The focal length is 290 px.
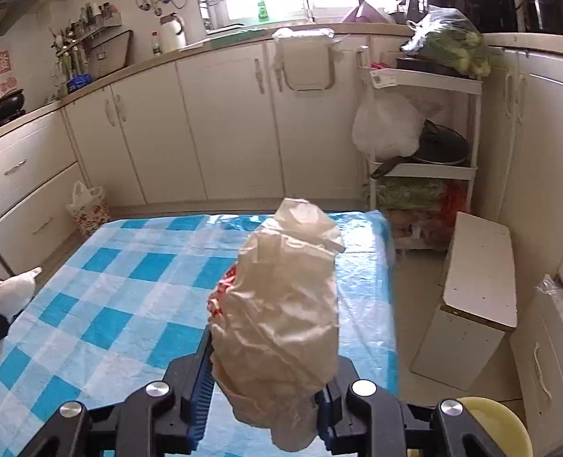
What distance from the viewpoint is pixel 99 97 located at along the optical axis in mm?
1112

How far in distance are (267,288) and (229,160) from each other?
118.9cm

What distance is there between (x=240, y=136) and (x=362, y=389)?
1160 mm

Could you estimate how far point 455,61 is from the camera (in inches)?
22.47

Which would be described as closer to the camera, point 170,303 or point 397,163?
point 170,303

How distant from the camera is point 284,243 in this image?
0.084 m

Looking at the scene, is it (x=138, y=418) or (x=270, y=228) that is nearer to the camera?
(x=138, y=418)

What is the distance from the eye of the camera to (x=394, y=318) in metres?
0.263

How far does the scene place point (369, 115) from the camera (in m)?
0.775

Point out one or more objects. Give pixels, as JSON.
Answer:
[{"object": "pale yellow round bin", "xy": [505, 434]}]

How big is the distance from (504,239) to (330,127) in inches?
27.51

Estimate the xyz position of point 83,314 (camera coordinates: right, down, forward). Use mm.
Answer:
(-255, 105, 304)

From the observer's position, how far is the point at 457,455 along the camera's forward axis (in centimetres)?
4.3

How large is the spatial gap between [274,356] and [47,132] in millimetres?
1654

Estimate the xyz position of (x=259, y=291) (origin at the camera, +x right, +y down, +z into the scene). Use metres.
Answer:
(-0.006, 0.017, 0.080)

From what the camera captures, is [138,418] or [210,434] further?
[210,434]

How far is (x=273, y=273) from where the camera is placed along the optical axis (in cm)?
8.0

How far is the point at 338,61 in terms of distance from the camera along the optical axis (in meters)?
0.896
